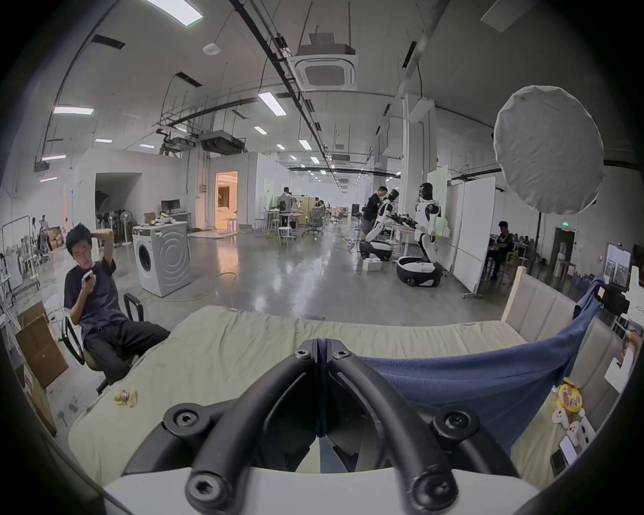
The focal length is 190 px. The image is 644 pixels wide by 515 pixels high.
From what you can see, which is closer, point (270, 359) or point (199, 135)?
point (270, 359)

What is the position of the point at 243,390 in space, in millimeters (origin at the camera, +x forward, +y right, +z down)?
(508, -266, 444)

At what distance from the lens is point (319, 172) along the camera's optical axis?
6.63 m

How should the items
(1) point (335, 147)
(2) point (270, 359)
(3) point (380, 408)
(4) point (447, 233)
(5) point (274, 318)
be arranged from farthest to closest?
1. (1) point (335, 147)
2. (4) point (447, 233)
3. (5) point (274, 318)
4. (2) point (270, 359)
5. (3) point (380, 408)

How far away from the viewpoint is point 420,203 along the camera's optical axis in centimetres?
251.4

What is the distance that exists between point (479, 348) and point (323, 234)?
574.6 cm

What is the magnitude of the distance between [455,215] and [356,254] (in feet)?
7.50

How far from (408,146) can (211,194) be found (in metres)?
6.97

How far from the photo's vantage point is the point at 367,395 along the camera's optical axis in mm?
59

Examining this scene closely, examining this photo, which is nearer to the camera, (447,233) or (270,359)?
(270,359)

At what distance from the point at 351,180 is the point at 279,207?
280.2cm

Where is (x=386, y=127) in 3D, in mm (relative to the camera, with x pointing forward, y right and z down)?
(5431, 2236, -4568)

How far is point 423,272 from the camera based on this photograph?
2.51 meters

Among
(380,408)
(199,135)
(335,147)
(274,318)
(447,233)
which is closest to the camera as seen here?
(380,408)

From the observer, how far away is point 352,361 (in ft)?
0.26

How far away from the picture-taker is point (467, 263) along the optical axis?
252.2cm

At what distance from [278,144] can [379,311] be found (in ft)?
23.75

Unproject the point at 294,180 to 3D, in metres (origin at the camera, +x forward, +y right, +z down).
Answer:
(6.802, -1.054, -2.938)

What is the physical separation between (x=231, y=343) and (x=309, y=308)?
52.77 inches

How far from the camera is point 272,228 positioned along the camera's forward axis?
621.5 centimetres

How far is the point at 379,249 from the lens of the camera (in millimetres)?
3732

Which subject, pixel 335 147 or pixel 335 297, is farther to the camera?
pixel 335 147

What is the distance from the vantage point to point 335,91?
4316 millimetres
